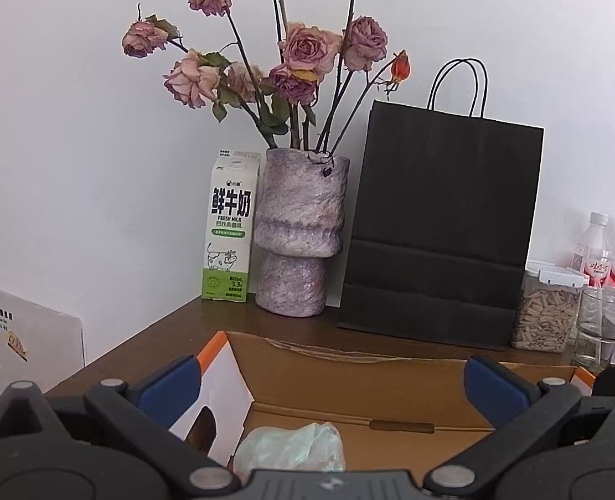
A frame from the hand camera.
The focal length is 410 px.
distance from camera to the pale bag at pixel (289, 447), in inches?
Approx. 8.5 inches.

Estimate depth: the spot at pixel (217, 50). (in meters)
Approx. 0.690 meters.

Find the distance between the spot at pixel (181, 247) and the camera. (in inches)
Approx. 29.8 inches.

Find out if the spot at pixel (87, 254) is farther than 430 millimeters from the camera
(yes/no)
Yes.

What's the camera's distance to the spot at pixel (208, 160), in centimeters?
Approx. 72.3 centimeters.

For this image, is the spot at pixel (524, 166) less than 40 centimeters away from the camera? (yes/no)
No.

